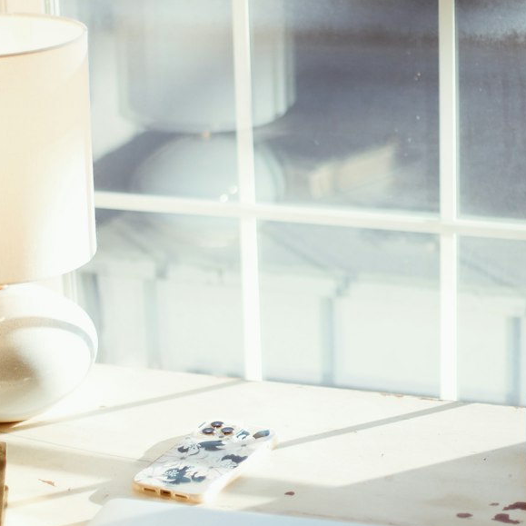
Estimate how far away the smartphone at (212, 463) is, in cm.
157.4
